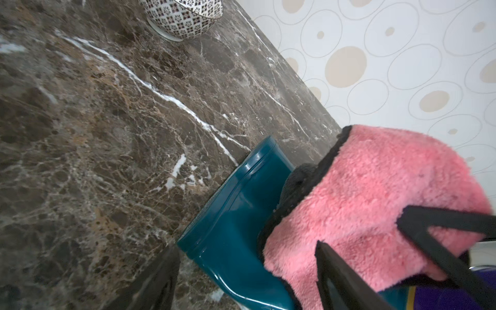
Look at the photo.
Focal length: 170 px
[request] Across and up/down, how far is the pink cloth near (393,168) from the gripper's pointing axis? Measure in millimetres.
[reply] Right by 93 millimetres / up by 31 millimetres
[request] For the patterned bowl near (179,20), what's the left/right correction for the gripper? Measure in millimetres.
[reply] Left by 76 millimetres
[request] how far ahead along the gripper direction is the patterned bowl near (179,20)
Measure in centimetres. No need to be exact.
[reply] ~18 centimetres
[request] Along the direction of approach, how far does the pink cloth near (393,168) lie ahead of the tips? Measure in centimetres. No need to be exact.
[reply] ~3 centimetres
